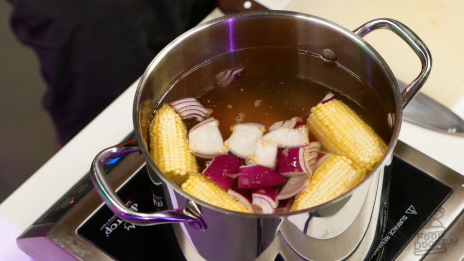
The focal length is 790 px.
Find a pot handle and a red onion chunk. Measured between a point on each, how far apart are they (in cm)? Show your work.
Pot handle: pixel (121, 207), depth ≈ 70.2 cm
Red onion chunk: pixel (258, 177), depth ≈ 77.7 cm
Offset across the image ≈ 12.6 cm
Depth offset = 77.7 - 70.2 = 7.5 cm
Straight-line distance = sqrt(offset across the image^2 + depth offset^2) = sqrt(12.6^2 + 7.5^2) = 14.7 cm
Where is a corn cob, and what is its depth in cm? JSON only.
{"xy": [170, 145], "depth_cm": 81.3}
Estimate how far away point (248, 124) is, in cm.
84.6
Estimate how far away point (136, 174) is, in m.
0.89
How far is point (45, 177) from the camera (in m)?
0.95
